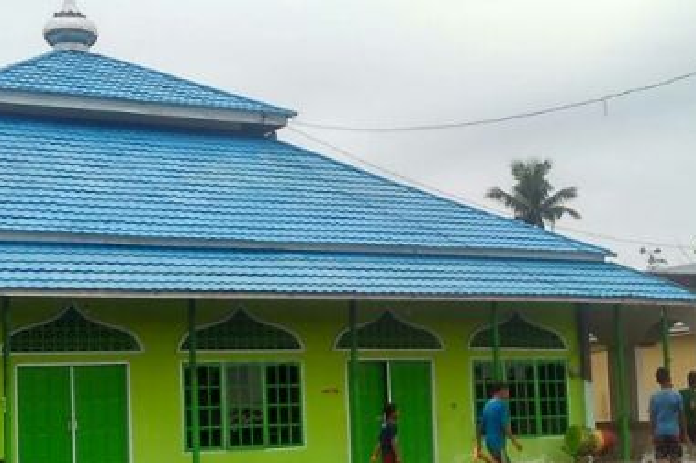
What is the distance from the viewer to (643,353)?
34759 mm

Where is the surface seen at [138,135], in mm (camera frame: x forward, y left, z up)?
(24553, 3606, 1655)

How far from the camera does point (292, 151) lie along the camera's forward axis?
2577cm

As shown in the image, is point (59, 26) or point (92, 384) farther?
point (59, 26)

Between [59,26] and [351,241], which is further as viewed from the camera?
[59,26]

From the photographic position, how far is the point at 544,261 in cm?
2454

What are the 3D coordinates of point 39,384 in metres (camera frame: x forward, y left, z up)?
(19.93, 4.35, -2.17)

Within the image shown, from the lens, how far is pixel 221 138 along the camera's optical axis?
25.5 meters

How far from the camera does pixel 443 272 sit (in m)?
22.2

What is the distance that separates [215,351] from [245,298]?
1.71 m

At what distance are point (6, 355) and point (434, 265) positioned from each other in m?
7.02

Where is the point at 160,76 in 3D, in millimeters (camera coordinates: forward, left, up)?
(25955, 3403, 2819)

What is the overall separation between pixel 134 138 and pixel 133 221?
3519 millimetres

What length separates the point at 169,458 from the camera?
20.8 m

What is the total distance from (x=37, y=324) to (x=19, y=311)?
0.31 m

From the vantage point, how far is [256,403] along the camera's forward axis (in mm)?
21581

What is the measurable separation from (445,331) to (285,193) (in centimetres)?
358

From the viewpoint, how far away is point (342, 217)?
23.5 metres

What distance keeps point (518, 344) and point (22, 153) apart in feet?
28.7

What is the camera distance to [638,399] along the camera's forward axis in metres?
32.4

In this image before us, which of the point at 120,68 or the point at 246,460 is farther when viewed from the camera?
the point at 120,68
